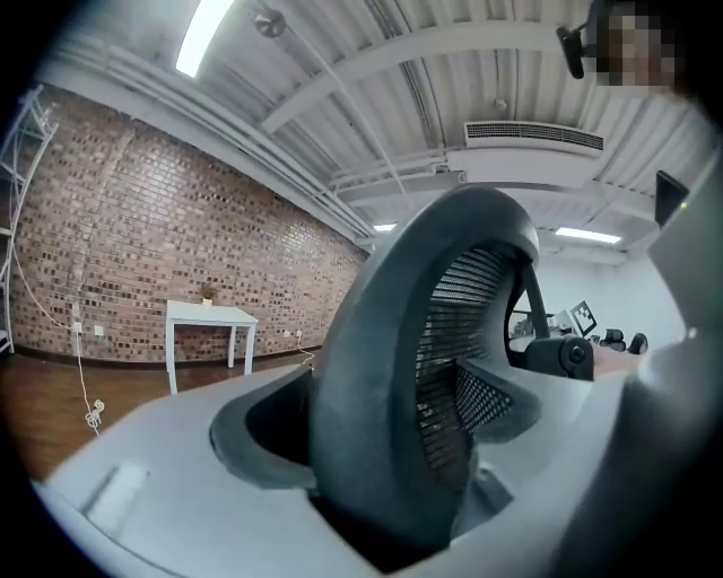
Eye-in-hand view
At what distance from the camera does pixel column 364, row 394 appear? From where the picture was taken, pixel column 364, row 394 is about 66mm away.
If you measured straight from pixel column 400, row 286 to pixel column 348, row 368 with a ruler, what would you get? The vector from pixel column 400, row 286 to pixel column 348, row 368 has a length of 42mm.
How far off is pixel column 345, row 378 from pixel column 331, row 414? The direct distance between pixel column 331, row 414 and pixel column 345, row 378 works out to 18mm.
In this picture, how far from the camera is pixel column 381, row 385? The camera is separated from pixel column 381, row 385 by 68mm.
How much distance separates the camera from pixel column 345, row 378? Pixel column 345, row 378 is at a depth of 65mm.
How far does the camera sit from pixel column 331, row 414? The range from the camera to pixel column 331, row 414 is 62mm.
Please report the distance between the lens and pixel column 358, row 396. Pixel column 358, row 396 lies at roughly 65mm from the camera.
